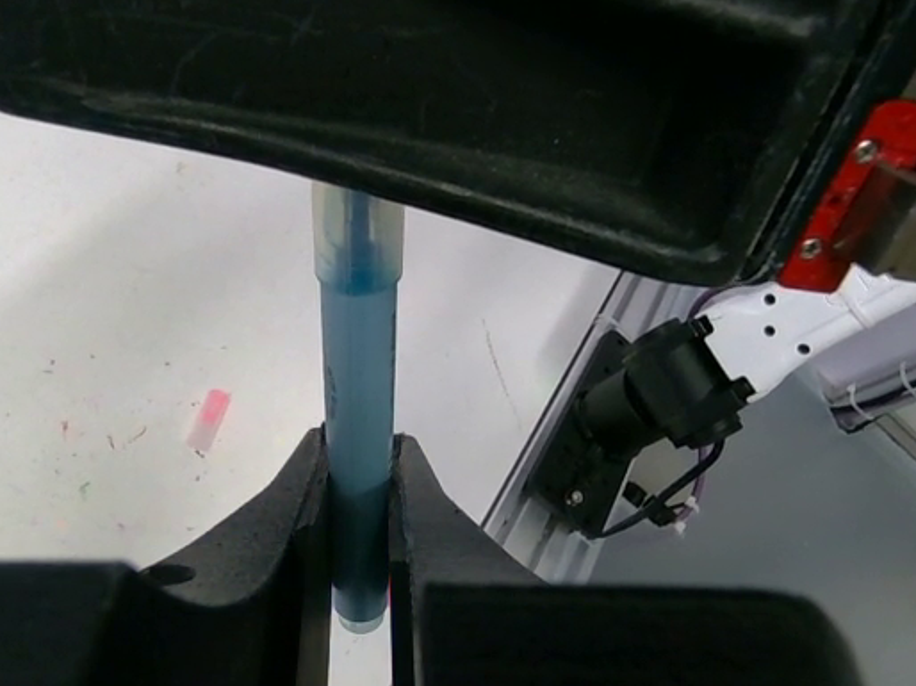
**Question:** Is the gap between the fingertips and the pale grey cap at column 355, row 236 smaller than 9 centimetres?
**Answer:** Yes

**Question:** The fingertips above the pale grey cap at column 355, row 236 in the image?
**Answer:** No

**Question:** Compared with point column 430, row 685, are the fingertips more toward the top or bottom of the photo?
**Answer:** Top

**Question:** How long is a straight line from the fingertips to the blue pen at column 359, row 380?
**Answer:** 46 millimetres

